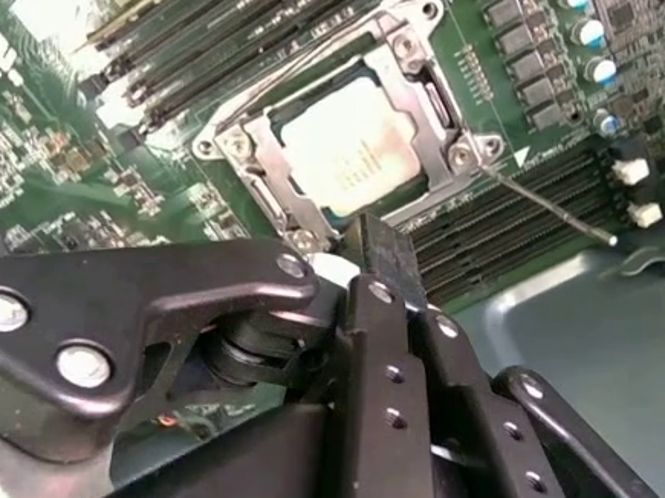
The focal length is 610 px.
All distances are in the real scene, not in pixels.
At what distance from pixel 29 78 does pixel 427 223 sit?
0.16m

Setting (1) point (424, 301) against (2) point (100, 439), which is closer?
(2) point (100, 439)

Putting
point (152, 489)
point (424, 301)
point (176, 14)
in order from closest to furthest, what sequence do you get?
point (152, 489), point (424, 301), point (176, 14)

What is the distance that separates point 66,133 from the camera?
0.23 metres

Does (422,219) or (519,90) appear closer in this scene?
(519,90)

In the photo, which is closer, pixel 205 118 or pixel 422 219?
pixel 205 118

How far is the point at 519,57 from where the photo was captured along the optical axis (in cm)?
21.7

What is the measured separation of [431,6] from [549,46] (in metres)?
0.04

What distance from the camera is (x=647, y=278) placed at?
23.3 cm

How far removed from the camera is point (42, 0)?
20.7 cm

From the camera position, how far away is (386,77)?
0.706ft

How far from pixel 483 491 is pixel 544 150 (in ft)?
0.60

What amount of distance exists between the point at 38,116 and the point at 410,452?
0.668ft

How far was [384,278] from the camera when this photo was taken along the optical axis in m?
0.13

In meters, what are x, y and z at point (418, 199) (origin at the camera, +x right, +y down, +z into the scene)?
(0.033, -0.019, 0.239)

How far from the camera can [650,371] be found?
7.83 inches

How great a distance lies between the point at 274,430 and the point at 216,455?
10 millimetres

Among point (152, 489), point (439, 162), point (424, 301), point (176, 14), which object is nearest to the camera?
point (152, 489)

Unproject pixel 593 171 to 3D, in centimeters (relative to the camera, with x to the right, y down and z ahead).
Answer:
(10.2, -3.0, 23.9)

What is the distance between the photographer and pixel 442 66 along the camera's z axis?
22.1 cm

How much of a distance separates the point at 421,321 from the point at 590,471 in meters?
0.04

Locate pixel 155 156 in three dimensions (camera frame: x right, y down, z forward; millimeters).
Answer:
(-67, -35, 233)

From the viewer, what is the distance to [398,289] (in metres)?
0.13
